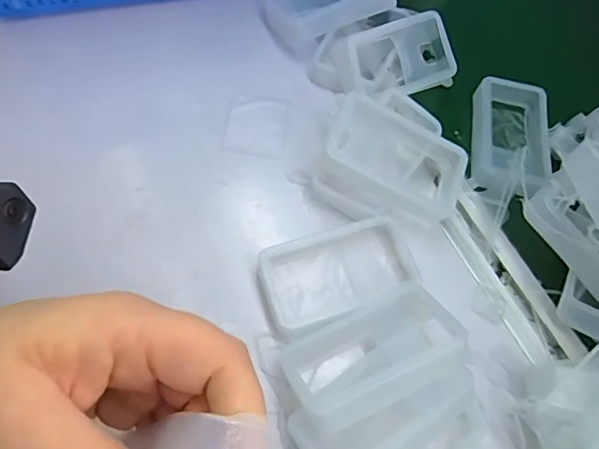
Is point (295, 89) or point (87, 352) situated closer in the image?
point (87, 352)

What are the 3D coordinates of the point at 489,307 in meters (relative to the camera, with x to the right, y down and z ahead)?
(0.123, 0.053, 0.319)

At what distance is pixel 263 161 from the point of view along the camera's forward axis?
346mm

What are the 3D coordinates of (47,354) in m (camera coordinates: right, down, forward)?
(-0.071, 0.037, 0.139)

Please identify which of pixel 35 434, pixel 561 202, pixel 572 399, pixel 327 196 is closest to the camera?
pixel 35 434

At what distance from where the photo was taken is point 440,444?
263mm

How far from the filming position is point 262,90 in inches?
14.88

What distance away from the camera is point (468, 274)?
326 mm

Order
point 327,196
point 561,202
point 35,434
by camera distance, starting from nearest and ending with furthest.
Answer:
point 35,434, point 561,202, point 327,196

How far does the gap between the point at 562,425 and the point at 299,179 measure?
20.9 centimetres

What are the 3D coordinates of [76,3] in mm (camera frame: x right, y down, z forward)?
(-169, -167, 376)

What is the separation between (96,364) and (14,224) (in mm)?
96

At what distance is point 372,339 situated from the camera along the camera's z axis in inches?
11.39

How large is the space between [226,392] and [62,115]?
454 millimetres

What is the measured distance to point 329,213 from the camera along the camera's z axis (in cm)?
33.8

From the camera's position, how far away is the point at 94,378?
146 millimetres

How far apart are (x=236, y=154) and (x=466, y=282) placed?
17.8cm

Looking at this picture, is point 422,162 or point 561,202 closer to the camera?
point 561,202

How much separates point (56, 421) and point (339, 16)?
1.111 ft

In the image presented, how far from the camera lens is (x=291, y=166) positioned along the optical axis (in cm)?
34.4

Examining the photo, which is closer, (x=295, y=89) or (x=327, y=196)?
(x=327, y=196)

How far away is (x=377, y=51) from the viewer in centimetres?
38.1

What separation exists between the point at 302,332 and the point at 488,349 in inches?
4.68
